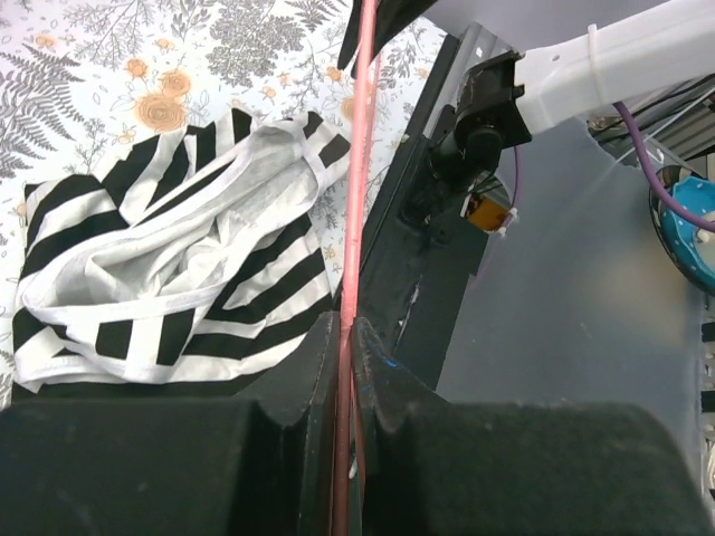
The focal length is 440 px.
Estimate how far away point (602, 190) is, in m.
0.654
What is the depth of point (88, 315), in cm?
27.9
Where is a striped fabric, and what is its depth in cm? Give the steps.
Position in the image: (174, 268)
Endpoints: (26, 257), (316, 239)
Size in pixels = √((316 − 26)² + (257 − 239)²) = 291 px
Physical size ≈ 23.5 cm
Depth = focal length × physical size ÷ size in pixels = 440 × 23.5 ÷ 291 = 35.5 cm
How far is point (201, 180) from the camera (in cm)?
35.5
